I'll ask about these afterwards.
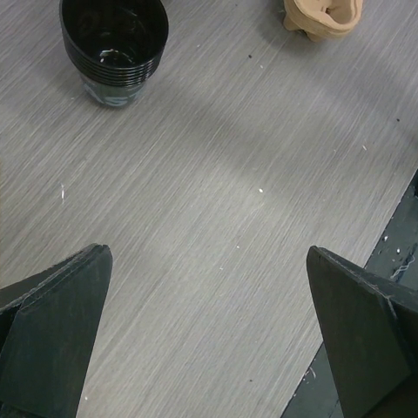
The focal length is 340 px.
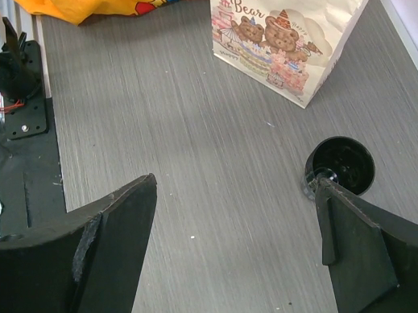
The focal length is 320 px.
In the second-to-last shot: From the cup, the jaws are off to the right as seen in the photo.
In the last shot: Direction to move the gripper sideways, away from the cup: left.
